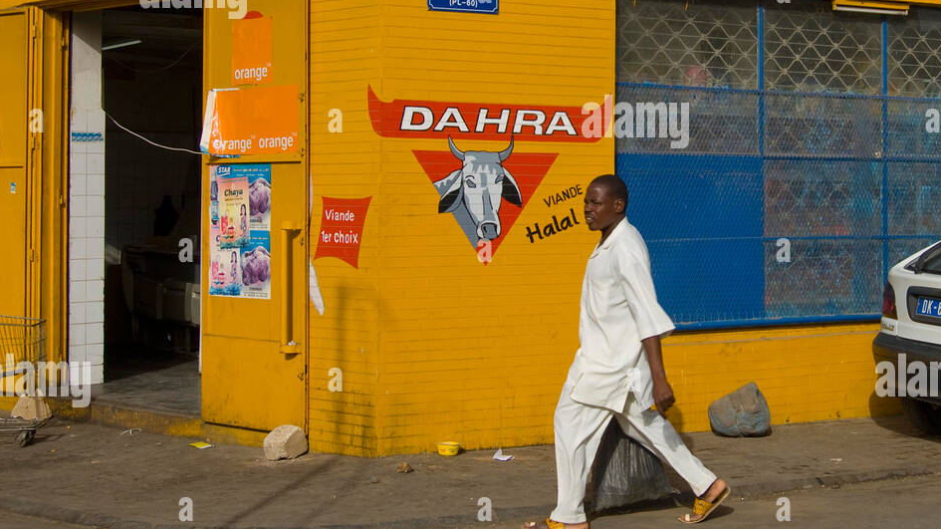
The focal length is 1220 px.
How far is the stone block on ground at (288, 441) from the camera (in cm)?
811.7
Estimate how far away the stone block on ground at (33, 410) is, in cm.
943.8
